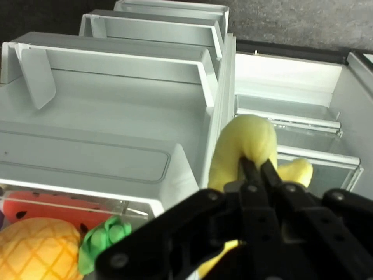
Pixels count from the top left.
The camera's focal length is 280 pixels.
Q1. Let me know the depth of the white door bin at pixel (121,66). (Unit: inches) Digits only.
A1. 25.6

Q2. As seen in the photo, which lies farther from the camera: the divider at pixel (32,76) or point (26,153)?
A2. divider at pixel (32,76)

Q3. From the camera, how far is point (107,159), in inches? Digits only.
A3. 11.6

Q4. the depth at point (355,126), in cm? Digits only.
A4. 102.2

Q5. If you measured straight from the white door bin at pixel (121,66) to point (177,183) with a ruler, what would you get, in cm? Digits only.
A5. 44.5

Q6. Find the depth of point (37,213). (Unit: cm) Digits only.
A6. 32.7

